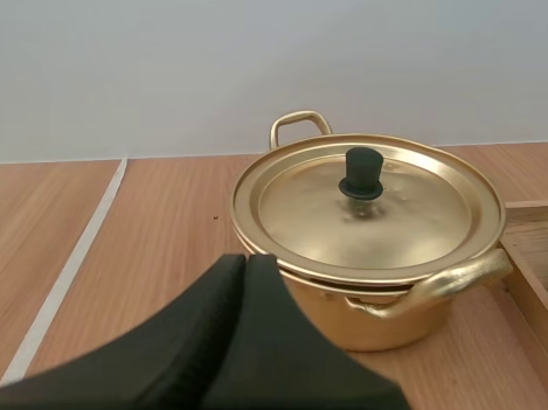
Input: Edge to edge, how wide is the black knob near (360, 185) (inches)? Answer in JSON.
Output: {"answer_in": 0.8}
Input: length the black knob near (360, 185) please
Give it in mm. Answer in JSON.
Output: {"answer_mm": 32}
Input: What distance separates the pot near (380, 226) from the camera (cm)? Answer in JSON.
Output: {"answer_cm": 26.2}
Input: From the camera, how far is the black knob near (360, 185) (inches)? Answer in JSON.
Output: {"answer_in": 11.2}
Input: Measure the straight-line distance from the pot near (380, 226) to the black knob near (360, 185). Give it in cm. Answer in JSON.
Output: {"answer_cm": 3.2}
